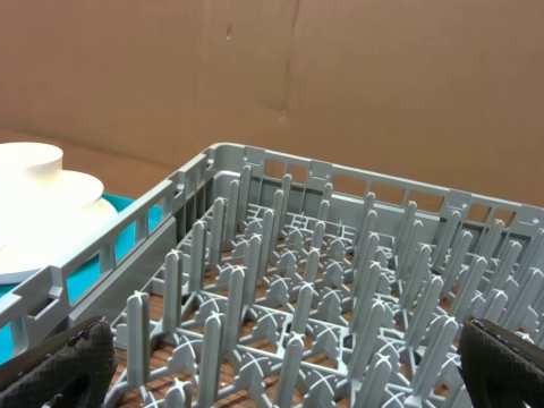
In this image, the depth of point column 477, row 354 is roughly 85 millimeters.
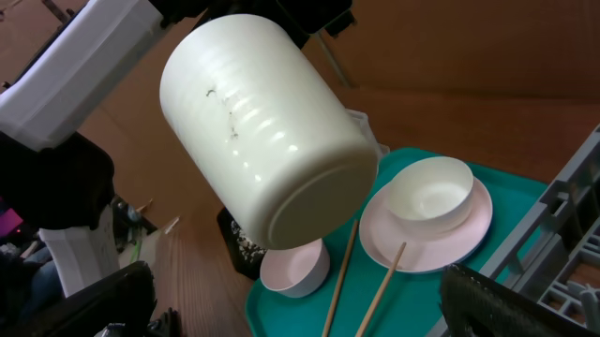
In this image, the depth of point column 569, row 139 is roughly 414 millimeters.
